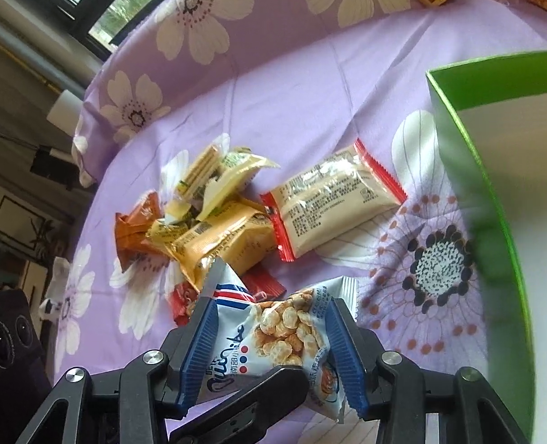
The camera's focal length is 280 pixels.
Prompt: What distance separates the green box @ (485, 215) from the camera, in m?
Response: 0.092m.

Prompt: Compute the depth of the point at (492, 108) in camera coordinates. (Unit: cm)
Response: 12.5cm.

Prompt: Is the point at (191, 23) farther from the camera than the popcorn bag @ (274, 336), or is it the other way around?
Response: The point at (191, 23).

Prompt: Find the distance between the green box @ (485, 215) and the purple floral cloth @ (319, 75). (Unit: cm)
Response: 26.8cm.

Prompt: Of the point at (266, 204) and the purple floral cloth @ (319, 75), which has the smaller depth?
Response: The point at (266, 204).

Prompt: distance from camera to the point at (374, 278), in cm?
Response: 15.5cm.

